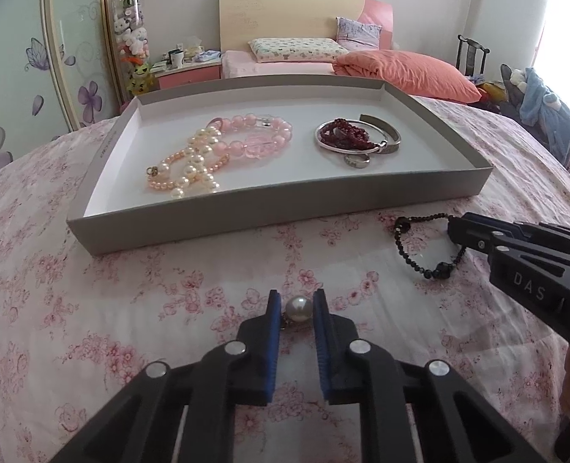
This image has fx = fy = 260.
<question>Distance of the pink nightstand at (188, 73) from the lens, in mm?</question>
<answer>Looks like 1420 millimeters.</answer>
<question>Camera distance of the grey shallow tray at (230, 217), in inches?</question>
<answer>5.6 inches, roughly.</answer>
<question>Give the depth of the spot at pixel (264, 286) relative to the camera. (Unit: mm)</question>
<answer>134 millimeters.</answer>
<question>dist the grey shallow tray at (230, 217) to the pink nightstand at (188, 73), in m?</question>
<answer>Roughly 1.769 meters in a straight line.</answer>
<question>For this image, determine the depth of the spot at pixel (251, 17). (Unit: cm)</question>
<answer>Looks like 141.5 centimeters.</answer>
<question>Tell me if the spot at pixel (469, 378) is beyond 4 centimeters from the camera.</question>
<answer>Yes.</answer>
